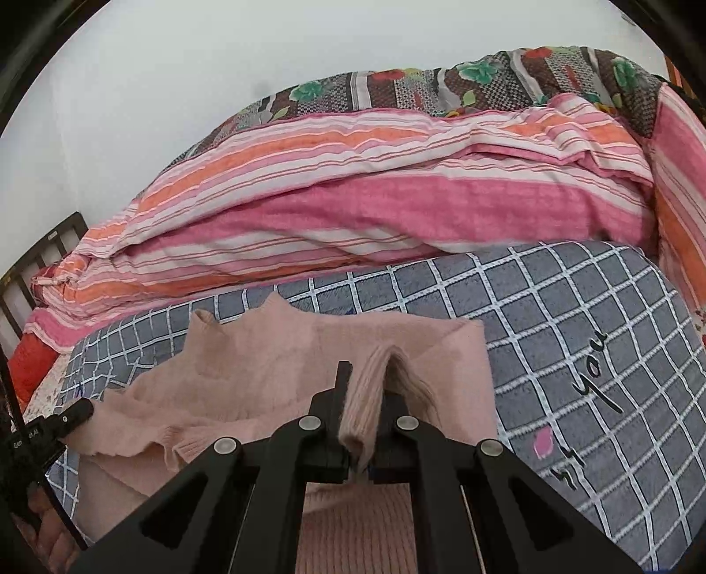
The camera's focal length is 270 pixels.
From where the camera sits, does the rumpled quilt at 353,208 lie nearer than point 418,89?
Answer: Yes
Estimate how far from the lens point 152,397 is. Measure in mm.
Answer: 221 mm
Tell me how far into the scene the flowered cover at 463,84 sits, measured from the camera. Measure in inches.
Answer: 11.5 in
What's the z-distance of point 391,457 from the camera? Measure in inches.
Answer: 2.7 in
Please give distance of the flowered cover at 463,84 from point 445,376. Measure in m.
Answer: 0.411 m
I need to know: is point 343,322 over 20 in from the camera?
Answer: No
